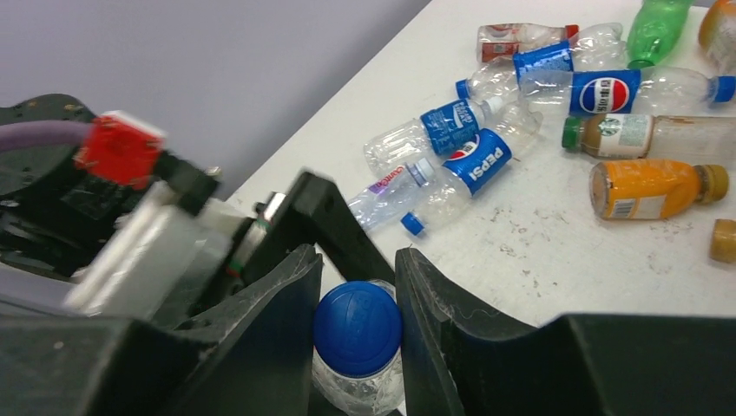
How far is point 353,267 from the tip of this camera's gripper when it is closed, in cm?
5.2

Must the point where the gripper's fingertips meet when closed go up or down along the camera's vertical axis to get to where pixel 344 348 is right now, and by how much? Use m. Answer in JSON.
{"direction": "down", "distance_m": 0.022}

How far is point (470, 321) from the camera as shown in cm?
7.5

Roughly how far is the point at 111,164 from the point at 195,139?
0.587 meters

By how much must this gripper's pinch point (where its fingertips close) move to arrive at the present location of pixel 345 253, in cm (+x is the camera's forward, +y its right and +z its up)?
(4.2, -0.7, -0.5)

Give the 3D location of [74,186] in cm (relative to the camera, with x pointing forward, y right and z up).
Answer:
(15.4, -12.1, 0.9)

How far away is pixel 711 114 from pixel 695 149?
8.8cm

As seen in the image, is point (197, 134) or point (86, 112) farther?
point (197, 134)

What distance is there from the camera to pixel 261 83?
691 millimetres

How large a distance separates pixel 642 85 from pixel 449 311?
0.531m

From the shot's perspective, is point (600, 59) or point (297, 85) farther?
point (297, 85)

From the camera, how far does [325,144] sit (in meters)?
0.692

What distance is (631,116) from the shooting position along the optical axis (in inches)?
17.23

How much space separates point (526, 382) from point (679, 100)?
0.576m

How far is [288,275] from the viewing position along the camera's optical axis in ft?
0.351

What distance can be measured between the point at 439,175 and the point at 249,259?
39.3cm

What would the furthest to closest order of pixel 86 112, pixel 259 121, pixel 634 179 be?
pixel 259 121 > pixel 634 179 > pixel 86 112

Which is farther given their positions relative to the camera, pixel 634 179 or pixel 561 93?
pixel 561 93

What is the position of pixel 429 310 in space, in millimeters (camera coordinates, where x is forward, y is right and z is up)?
(84, 14, -23)

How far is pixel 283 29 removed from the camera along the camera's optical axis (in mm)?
665

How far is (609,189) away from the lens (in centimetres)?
39.8

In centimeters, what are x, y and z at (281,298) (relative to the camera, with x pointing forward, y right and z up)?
(9.0, -2.0, -2.2)

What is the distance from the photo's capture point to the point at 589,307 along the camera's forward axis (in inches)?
15.69

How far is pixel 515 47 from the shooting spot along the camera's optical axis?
0.580 metres

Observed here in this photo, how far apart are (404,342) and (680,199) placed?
423mm

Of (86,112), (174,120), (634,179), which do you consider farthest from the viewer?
(174,120)

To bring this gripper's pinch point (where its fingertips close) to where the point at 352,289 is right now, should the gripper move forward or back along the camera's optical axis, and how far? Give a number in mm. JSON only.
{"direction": "back", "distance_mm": 37}
